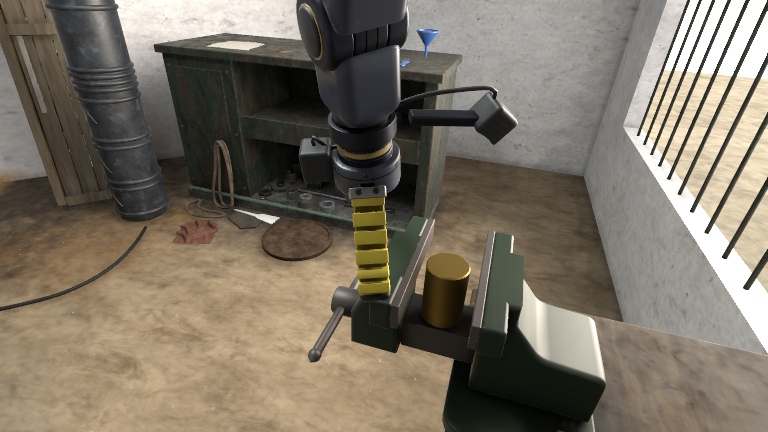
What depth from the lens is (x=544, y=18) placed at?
262.8cm

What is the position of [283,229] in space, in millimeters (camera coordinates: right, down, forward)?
(-549, 74, 2203)

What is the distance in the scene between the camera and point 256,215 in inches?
91.32

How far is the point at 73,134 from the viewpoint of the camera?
7.502 feet

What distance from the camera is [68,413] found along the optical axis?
4.177ft

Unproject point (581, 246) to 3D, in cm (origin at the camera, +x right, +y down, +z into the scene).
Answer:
(108.3, 16.7, 221.2)

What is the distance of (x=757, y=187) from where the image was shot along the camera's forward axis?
3121 millimetres

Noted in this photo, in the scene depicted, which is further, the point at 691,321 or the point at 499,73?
the point at 499,73

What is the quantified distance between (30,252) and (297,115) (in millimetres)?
1479

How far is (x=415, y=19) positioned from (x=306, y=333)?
2315 millimetres

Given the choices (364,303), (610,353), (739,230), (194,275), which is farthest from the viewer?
(194,275)

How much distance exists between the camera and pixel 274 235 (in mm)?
2149

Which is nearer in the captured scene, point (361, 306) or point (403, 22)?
point (403, 22)

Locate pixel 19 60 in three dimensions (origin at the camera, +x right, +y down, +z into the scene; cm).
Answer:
(-191.3, -81.6, 211.6)

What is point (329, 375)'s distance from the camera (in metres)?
1.433

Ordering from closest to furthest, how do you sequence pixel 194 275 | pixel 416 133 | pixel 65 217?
pixel 194 275 → pixel 416 133 → pixel 65 217

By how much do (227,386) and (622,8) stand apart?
294.6 centimetres

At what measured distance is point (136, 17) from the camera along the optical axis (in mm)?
2533

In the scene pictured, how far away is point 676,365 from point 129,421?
1464 mm

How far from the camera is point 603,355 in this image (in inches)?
17.31

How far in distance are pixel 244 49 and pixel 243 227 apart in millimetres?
926

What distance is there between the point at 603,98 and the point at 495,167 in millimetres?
846

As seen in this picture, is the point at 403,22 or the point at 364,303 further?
the point at 364,303
